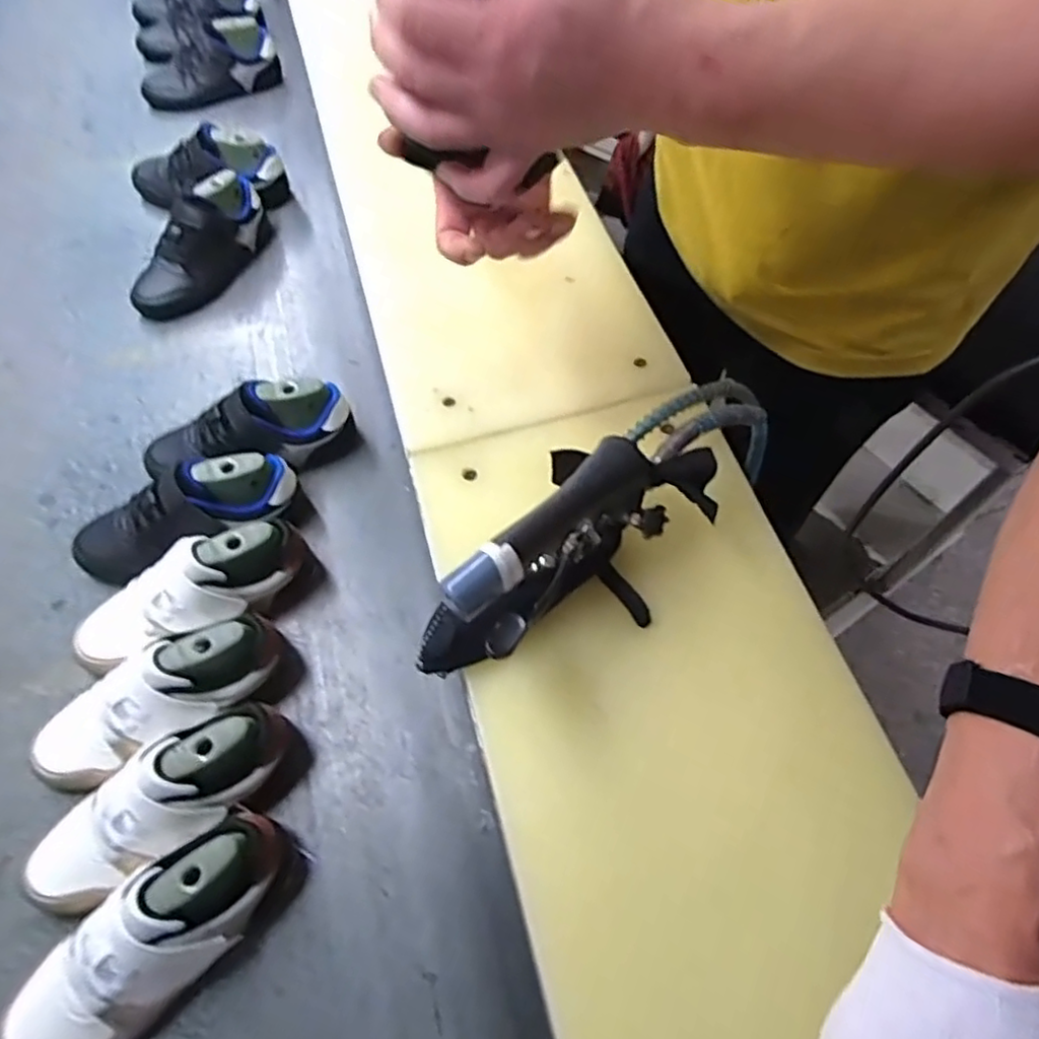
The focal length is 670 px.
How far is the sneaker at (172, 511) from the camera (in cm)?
55.8
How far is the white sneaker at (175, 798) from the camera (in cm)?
45.1
